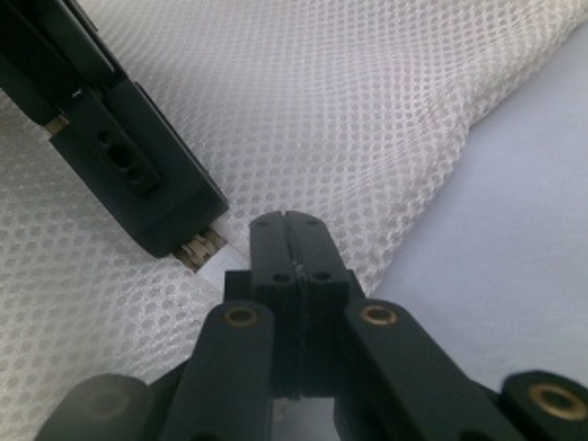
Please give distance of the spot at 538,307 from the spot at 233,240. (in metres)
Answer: 0.085 m.
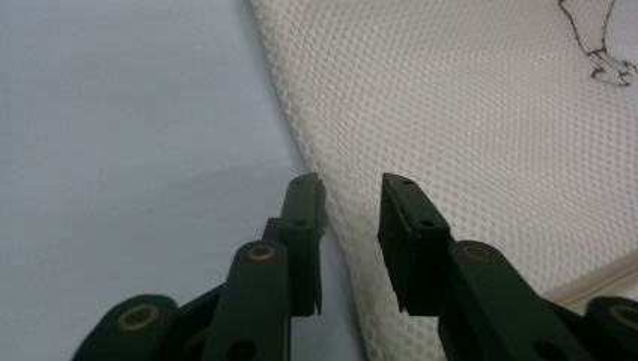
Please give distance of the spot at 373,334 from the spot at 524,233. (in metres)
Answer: 0.095 m.
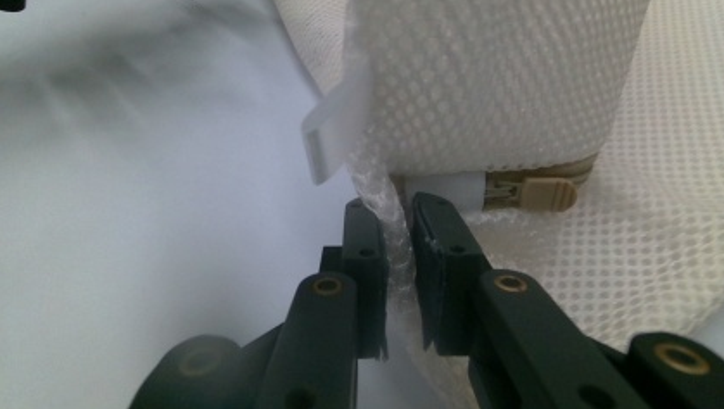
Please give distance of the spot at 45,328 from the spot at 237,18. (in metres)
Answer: 0.225 m.
